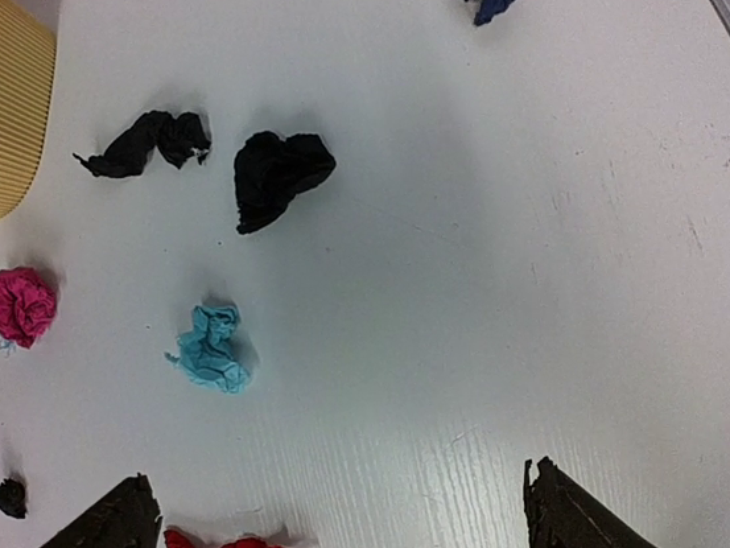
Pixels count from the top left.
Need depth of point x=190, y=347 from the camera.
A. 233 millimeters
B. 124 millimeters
A.

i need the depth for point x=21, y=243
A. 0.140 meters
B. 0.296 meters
B.

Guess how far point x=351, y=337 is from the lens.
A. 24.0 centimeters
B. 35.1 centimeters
A.

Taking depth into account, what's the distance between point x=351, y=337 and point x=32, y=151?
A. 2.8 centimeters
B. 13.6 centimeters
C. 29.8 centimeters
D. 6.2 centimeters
C.

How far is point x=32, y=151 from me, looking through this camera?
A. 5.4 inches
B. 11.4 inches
B.

